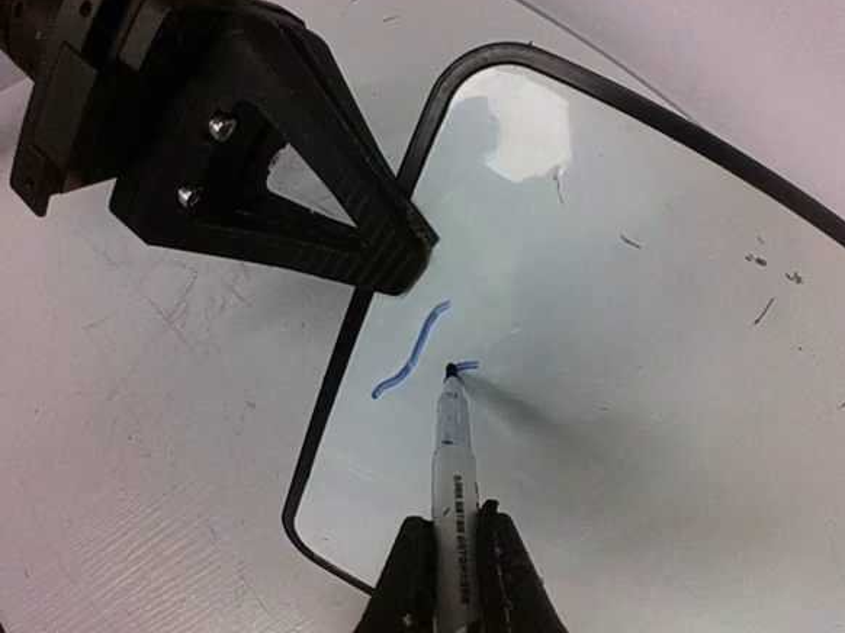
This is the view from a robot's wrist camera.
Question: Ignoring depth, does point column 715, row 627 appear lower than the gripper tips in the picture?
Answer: Yes.

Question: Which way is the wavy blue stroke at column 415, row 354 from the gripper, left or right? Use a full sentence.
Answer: From the hand's current position, the wavy blue stroke at column 415, row 354 is to the left.

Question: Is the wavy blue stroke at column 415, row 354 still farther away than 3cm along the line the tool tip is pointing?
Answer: Yes

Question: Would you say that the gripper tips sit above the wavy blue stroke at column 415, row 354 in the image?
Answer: No.

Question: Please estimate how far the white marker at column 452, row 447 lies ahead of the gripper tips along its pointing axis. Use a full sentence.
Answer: The approach-axis offset between the TCP and the white marker at column 452, row 447 is 1.6cm.

